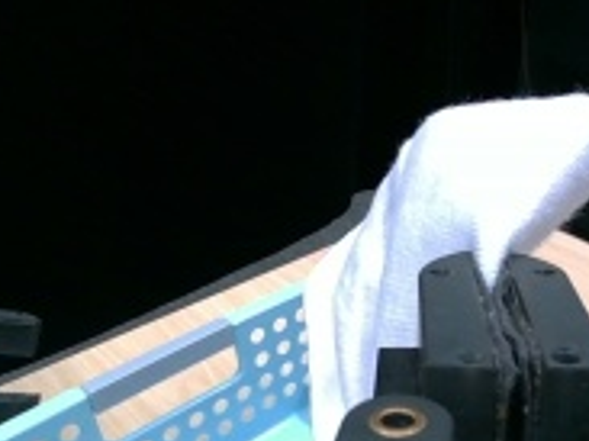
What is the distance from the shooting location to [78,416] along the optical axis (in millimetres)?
339

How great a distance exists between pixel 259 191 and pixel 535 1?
71.0cm

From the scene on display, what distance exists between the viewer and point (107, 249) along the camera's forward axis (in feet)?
4.414

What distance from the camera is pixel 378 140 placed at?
1682mm

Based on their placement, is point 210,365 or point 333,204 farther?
point 333,204

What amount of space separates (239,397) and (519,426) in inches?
12.99

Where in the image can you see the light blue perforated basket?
[143,426]

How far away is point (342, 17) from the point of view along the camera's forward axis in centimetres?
149.3

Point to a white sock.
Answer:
(468, 185)

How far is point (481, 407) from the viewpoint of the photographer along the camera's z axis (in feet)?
0.246

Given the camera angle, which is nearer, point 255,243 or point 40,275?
point 40,275

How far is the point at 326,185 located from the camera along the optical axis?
163.7cm

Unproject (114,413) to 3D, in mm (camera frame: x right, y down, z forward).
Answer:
(-109, 120, 452)

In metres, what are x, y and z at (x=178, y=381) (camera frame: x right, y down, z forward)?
(-0.073, 0.106, 0.472)

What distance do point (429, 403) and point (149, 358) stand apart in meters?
0.306

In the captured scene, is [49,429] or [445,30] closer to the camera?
[49,429]

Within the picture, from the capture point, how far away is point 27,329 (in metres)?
0.420

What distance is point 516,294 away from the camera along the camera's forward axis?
0.094 m

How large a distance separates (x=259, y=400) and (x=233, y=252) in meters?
1.133
